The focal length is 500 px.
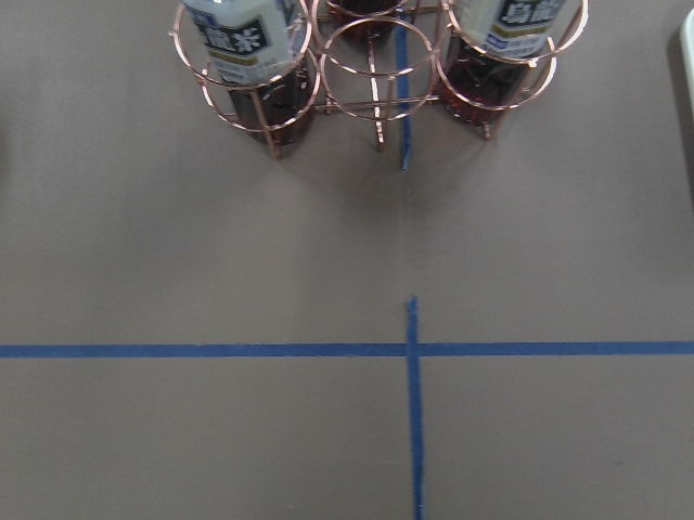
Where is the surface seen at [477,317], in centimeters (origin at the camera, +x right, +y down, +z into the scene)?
(10.2, 4.3, 39.5)

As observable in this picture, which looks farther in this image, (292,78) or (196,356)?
(196,356)

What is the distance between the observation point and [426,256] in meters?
0.41

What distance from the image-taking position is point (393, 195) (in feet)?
1.37

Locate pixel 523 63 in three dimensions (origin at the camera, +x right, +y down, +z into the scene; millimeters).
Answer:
(112, -128, 322)

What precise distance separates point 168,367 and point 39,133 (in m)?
0.24

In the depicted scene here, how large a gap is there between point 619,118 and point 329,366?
1.044 feet

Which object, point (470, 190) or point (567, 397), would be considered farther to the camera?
point (470, 190)

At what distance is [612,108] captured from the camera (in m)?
0.43

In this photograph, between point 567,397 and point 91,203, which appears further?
point 91,203

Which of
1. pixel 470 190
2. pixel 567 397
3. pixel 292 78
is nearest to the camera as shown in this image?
pixel 292 78

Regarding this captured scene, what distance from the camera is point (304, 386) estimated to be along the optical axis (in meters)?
0.39

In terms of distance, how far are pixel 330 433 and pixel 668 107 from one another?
1.273 feet

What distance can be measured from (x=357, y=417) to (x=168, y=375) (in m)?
0.15

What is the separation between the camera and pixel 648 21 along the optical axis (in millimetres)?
441

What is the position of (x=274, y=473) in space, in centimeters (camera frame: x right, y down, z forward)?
(-5.4, 15.8, 37.7)

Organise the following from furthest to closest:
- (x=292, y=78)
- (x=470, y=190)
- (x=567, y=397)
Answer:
(x=470, y=190) → (x=567, y=397) → (x=292, y=78)

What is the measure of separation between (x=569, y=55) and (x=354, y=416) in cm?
35.5

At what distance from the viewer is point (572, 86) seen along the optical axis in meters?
0.43

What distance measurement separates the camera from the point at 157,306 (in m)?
0.40

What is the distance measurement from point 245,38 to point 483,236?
23.5 centimetres

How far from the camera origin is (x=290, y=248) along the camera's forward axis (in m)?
0.41

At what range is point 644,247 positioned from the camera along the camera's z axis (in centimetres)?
40.2
